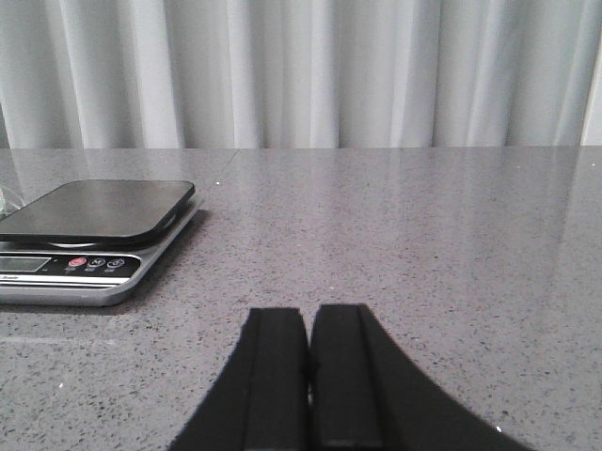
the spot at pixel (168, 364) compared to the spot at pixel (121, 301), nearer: spot at pixel (168, 364)
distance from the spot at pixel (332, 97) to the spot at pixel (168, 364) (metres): 0.579
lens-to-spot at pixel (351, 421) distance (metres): 0.076
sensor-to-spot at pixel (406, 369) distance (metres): 0.087
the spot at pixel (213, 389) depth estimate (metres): 0.085
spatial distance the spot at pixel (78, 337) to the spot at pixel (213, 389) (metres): 0.247
